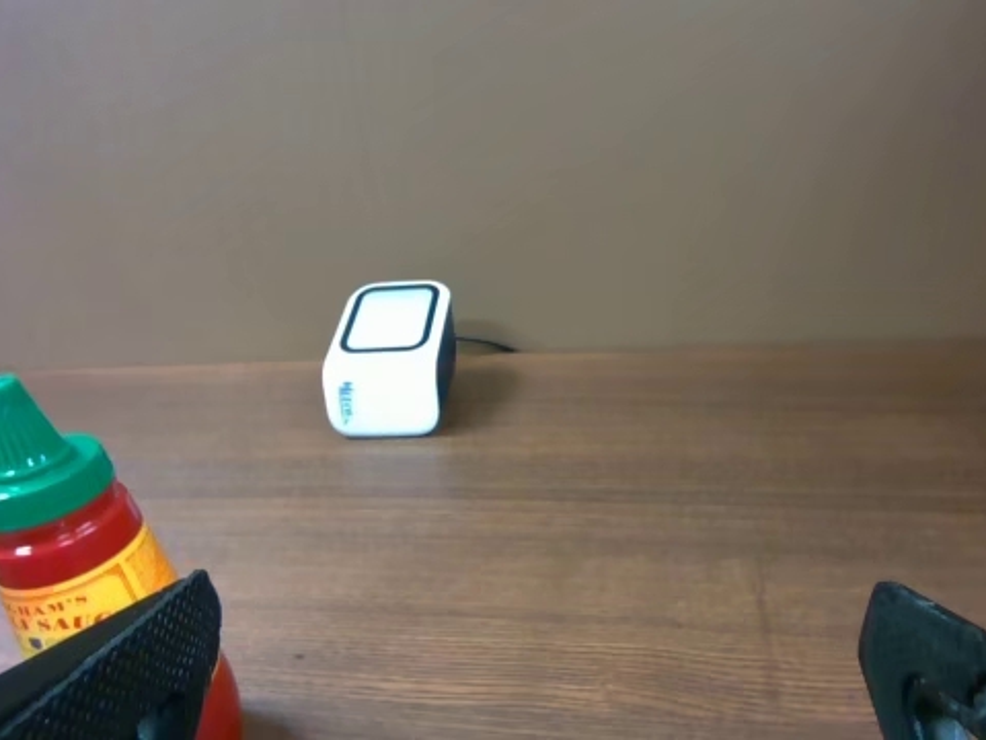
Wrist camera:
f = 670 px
[INFO] sideways move to the bottle at column 79, row 564: Left: 0.148m
[INFO] gripper approach offset of the bottle at column 79, row 564: 0.093m
